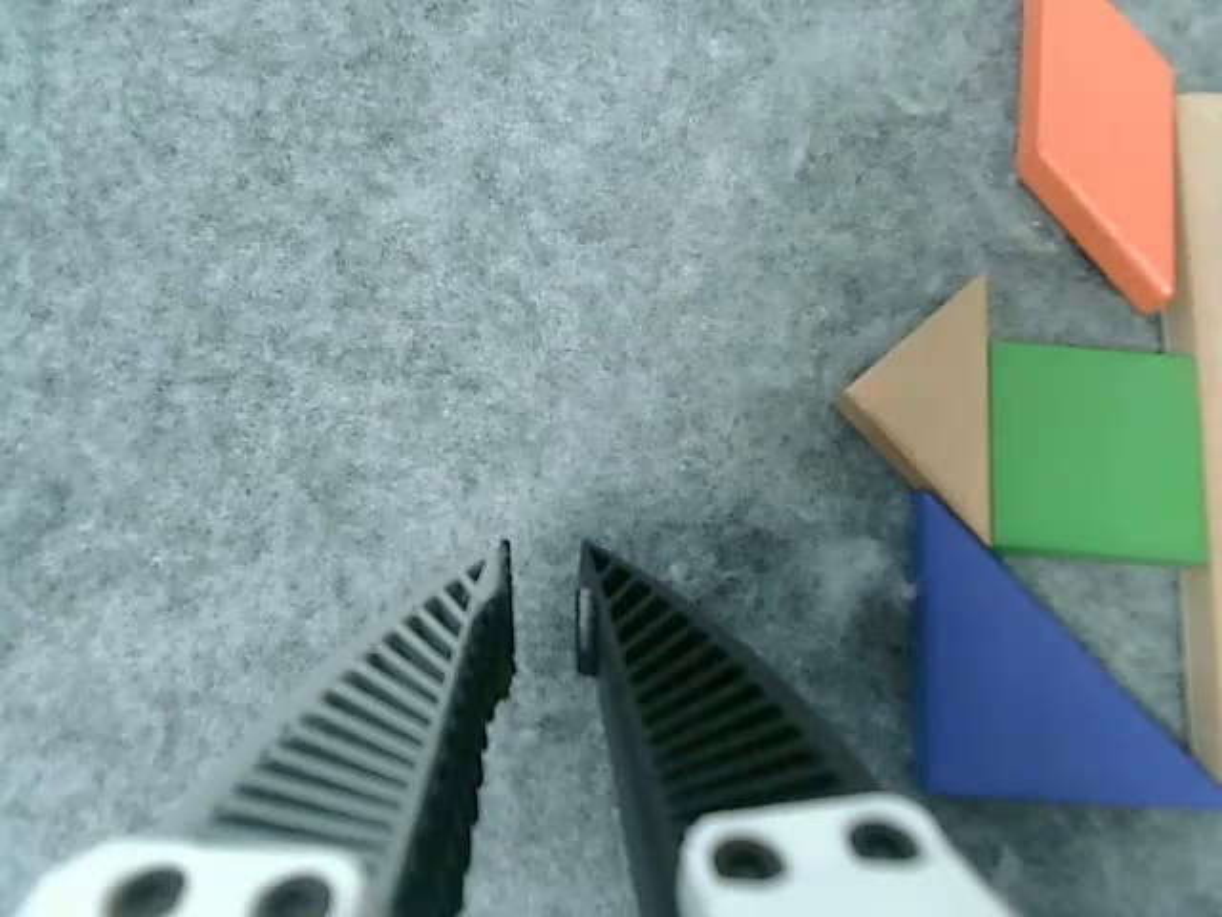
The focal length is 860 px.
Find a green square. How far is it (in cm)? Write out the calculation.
Pixel: (1093, 428)
Edge pixels: (992, 448), (1202, 458)
Span in pixels = √((1202 − 992)² + (458 − 448)²) = 210 px
True span ≈ 3.4 cm
Depth = focal length × true span / span in pixels = 860 × 3.4 / 210 = 13.9 cm
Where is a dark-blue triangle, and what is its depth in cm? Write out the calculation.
Pixel: (1024, 717)
Edge pixels: (928, 788), (1077, 641)
Span in pixels = √((1077 − 928)² + (788 − 641)²) = 209 px
True span ≈ 3.4 cm
Depth = focal length × true span / span in pixels = 860 × 3.4 / 209 = 14.0 cm
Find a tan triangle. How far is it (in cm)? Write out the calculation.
Pixel: (919, 402)
Edge pixels: (843, 411), (988, 409)
Span in pixels = √((988 − 843)² + (411 − 409)²) = 145 px
True span ≈ 2.4 cm
Depth = focal length × true span / span in pixels = 860 × 2.4 / 145 = 14.2 cm
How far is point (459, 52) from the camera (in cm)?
17.4
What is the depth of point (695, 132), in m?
0.17
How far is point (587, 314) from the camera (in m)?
0.16
